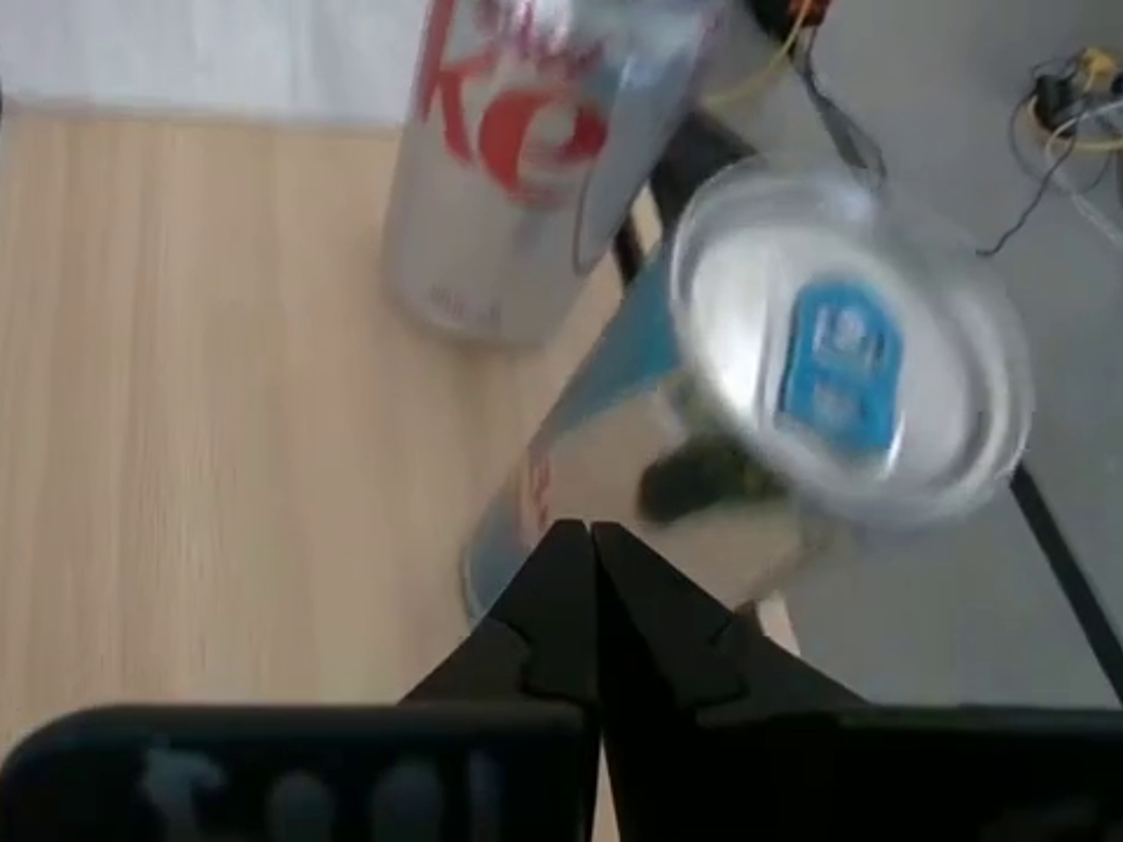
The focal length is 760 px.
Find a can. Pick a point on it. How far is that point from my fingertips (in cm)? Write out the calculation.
Where the fingertips would meet: at (590, 556), depth ≈ 10.9 cm
Can: at (557, 80), depth ≈ 15.3 cm
Forward = object depth - fingertip depth = 15.3 - 10.9 = 4.4 cm
Right of the fingertips ≈ -0.2 cm
Down from the fingertips ≈ -8.8 cm
Total distance = √(forward² + right² + down²) = √(4.4² + (-0.2)² + (-8.8)²) = 9.8 cm
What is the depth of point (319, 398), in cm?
21.7
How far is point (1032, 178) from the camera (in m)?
2.078
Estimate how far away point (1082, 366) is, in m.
1.776
